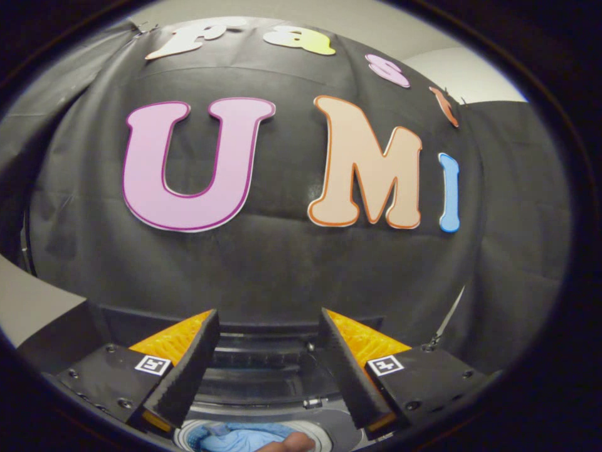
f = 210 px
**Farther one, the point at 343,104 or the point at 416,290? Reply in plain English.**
The point at 416,290 is further away.

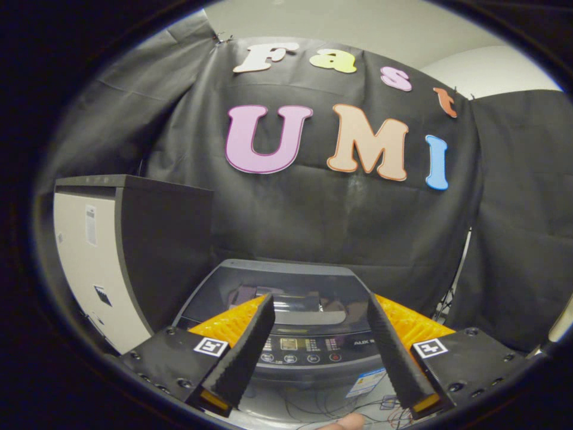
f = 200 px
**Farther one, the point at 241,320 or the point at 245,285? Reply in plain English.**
The point at 245,285 is further away.

